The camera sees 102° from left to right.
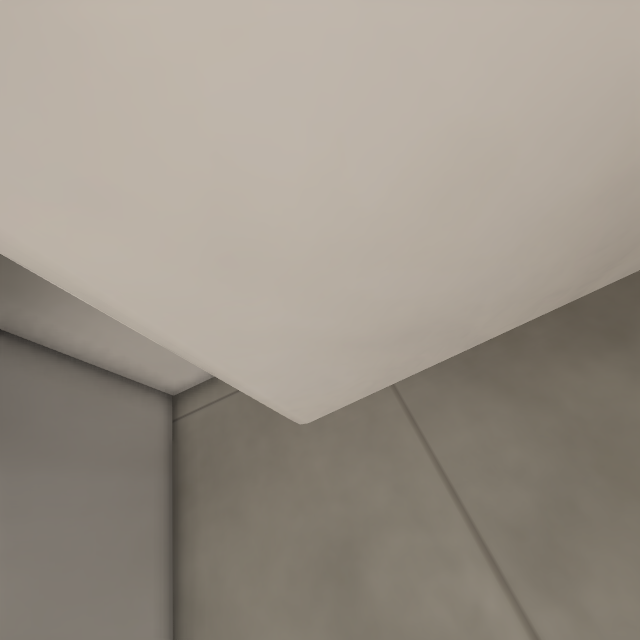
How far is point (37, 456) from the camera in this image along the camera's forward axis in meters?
0.279

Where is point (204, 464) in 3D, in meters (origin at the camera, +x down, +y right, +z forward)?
(0.244, -0.195, 0.434)

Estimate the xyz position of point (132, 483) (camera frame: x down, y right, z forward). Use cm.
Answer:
(23.2, -26.6, 36.4)

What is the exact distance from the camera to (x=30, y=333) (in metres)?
0.312

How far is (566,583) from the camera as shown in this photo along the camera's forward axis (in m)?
0.269

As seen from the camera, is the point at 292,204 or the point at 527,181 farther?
the point at 527,181

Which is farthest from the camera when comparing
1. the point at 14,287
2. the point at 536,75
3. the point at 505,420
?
the point at 505,420

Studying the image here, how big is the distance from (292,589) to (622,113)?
51.4 centimetres

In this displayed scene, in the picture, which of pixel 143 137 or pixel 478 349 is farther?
pixel 478 349

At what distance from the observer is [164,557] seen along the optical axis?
0.360 meters

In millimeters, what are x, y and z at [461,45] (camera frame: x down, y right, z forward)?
(-87, 45, 82)

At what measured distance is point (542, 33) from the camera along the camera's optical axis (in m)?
0.087

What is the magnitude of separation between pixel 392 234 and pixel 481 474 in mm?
360

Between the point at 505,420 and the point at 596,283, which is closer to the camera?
the point at 596,283

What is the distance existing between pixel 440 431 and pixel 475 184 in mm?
347

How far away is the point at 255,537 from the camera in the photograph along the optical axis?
1.185 ft

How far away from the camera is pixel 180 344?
0.462 feet

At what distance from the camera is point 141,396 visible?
44.7 cm

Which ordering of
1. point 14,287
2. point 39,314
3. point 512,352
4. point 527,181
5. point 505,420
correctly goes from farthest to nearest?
point 512,352 > point 505,420 > point 39,314 > point 14,287 > point 527,181

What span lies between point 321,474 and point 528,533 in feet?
0.829

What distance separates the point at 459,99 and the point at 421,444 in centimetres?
38.8

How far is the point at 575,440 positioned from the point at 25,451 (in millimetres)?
638

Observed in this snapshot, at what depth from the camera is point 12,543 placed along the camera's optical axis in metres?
0.235
